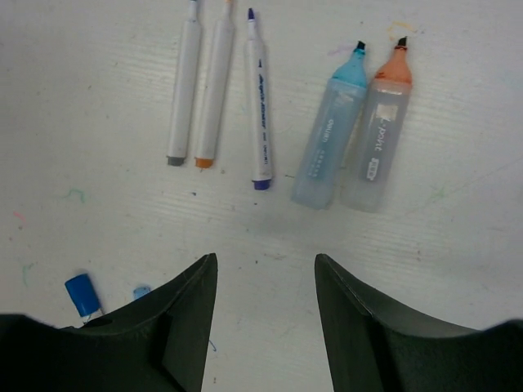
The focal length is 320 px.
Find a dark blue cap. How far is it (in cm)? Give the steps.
Pixel: (80, 289)
Edge pixels: (75, 276), (91, 313)
Apparent span = √((91 − 75)² + (313 − 276)²) = 40 px
Physical span ≈ 3.2 cm
Distance = focal length × physical span ÷ apparent span = 320 × 3.2 ÷ 40 = 25.6 cm
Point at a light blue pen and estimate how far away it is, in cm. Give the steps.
Pixel: (313, 189)
Edge pixels: (307, 206), (360, 42)
Apparent span = √((360 − 307)² + (206 − 42)²) = 172 px
Physical span ≈ 10.2 cm
Distance = focal length × physical span ÷ apparent span = 320 × 10.2 ÷ 172 = 19.0 cm
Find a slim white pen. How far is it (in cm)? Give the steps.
Pixel: (191, 33)
Edge pixels: (175, 82), (194, 84)
Apparent span = √((194 − 175)² + (84 − 82)²) = 19 px
Physical span ≈ 1.2 cm
Distance = focal length × physical span ÷ apparent span = 320 × 1.2 ÷ 19 = 20.2 cm
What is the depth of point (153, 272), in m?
0.25
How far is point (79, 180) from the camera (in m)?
0.24
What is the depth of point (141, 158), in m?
0.23
